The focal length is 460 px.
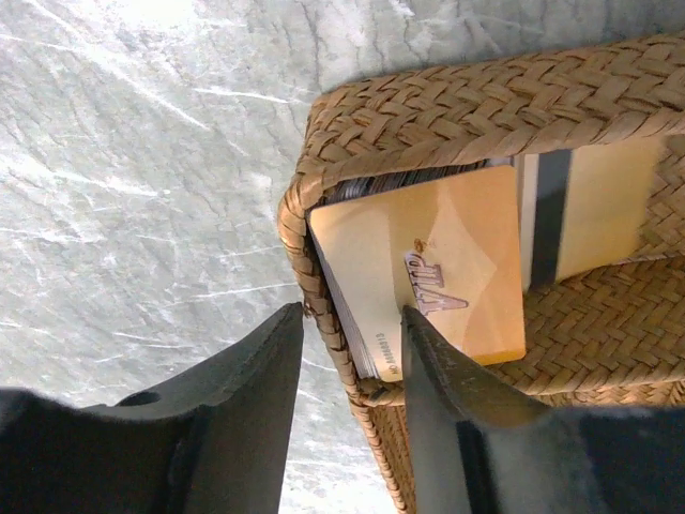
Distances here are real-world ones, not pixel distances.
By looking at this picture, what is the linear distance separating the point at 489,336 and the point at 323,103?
95 millimetres

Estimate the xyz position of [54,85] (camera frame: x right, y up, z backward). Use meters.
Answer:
(-0.099, 0.059, -0.165)

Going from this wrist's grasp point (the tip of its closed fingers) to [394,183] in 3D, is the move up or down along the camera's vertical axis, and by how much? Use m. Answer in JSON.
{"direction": "up", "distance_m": 0.037}

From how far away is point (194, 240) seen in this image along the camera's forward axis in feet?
0.685

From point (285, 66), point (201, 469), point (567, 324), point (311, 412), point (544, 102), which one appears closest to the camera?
point (201, 469)

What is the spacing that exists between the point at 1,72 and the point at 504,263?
0.586 feet

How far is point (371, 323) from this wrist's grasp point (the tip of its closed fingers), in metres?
0.007

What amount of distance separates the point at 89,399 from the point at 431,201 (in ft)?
0.926

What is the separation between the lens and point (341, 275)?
5.33 inches

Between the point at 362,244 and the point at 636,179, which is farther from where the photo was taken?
the point at 636,179

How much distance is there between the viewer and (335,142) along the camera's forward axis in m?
0.120

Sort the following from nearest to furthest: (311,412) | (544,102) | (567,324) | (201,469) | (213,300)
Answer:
(201,469)
(544,102)
(567,324)
(213,300)
(311,412)

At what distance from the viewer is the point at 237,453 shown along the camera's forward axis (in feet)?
0.252

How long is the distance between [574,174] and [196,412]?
0.513 feet

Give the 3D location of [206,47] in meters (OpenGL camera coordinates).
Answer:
(-0.044, 0.068, -0.153)

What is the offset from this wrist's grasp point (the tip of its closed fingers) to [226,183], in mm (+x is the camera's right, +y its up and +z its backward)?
(-49, 48, -38)

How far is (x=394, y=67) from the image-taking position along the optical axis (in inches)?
6.01

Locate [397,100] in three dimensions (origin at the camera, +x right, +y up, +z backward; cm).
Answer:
(1.6, 4.4, -12.8)

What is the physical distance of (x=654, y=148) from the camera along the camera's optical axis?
0.529ft

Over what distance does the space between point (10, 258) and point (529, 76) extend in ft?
0.767

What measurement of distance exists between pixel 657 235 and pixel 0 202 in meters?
0.276

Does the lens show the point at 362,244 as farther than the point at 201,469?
Yes

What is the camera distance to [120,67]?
0.159m

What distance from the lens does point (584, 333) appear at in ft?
0.566

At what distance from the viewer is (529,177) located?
167mm

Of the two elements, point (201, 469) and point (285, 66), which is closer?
point (201, 469)

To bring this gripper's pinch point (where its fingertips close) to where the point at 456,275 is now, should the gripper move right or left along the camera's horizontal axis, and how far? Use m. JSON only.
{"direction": "right", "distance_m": 0.031}
